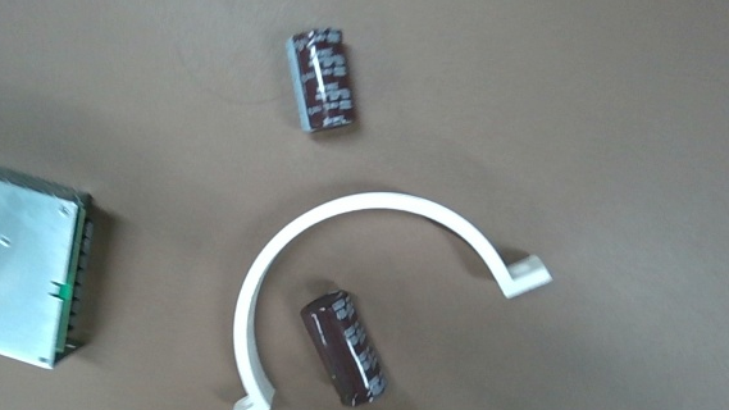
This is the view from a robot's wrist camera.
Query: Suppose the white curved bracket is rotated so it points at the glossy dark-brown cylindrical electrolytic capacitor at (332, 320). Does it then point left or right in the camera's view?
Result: left
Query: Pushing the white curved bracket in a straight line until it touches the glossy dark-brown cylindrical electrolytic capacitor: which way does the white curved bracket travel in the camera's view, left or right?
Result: left
